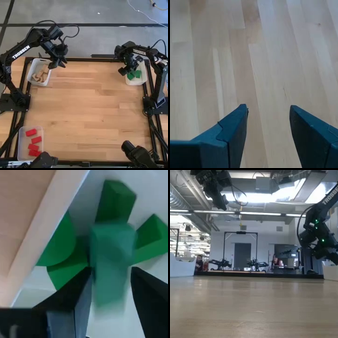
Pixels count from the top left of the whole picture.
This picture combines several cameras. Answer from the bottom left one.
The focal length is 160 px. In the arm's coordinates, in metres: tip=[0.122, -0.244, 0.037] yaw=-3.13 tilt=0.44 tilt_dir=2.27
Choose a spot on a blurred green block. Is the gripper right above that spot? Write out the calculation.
Blurred green block: pixel (109, 263)
Where the gripper would land: (110, 274)
Gap right in the image ≈ -0.002 m
Gap up in the image ≈ 0.013 m
Image right, in the arm's axes = (cos(yaw), sin(yaw)) = (cos(-3.13), sin(-3.13)) = (-1.000, -0.012)
Image up, in the arm's axes = (-sin(yaw), cos(yaw)) = (0.012, -1.000)
Move = gap right * image right + gap up * image up = -0.002 * (-1.000, -0.012) + 0.013 * (0.012, -1.000) = (0.002, -0.013) m
New position = tip + move = (0.122, -0.244) + (0.002, -0.013) = (0.124, -0.257) m
Length of the move = sqrt(0.002^2 + (-0.013)^2) = 0.013 m
Lined up (within 0.02 m)? 0.013 < 0.02, so yes
